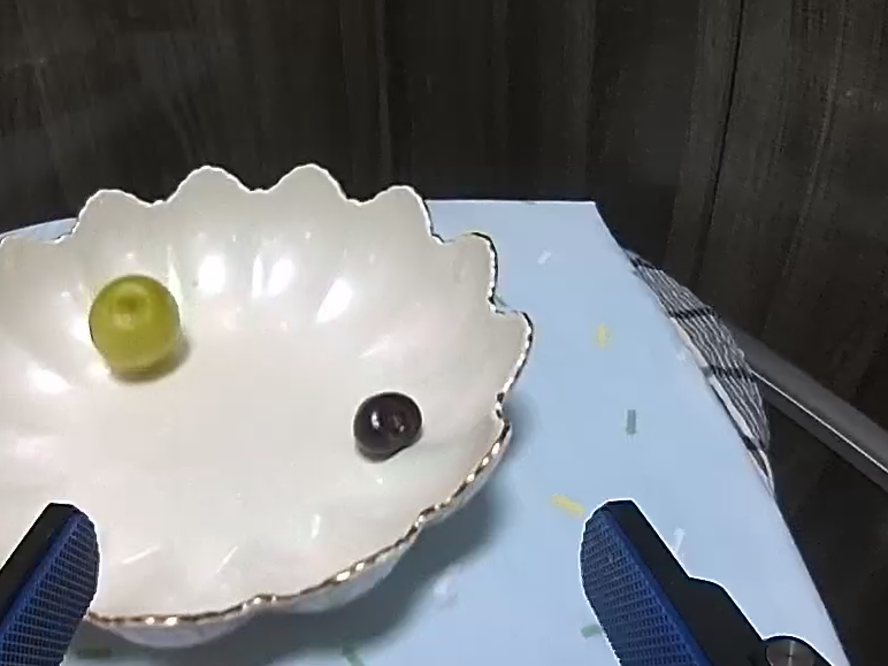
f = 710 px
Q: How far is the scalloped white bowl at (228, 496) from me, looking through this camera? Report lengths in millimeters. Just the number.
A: 298
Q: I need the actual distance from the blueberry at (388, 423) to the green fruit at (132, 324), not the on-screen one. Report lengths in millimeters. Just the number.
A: 138
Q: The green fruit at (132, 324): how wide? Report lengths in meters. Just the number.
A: 0.047
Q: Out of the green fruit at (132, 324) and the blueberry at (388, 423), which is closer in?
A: blueberry
